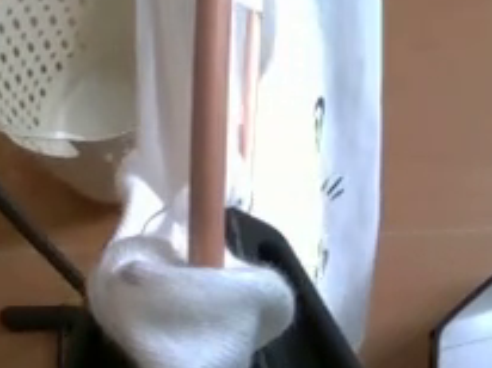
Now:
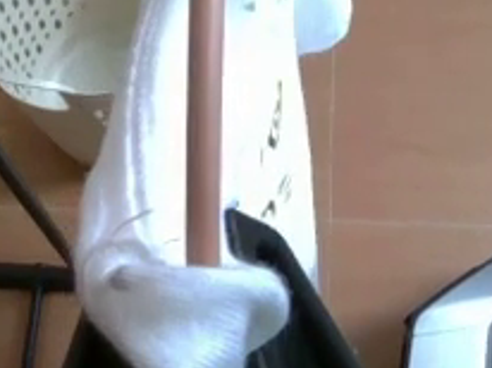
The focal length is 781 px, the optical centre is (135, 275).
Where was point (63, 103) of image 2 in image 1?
[73, 150]
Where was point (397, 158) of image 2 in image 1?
[405, 169]
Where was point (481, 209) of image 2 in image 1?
out of view
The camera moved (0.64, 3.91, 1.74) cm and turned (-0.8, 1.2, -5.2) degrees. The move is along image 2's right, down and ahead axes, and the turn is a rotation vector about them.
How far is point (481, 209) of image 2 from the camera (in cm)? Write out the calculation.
Same point in image 1: out of view, so can't triangulate
Depth by eye ~ 129.1 cm
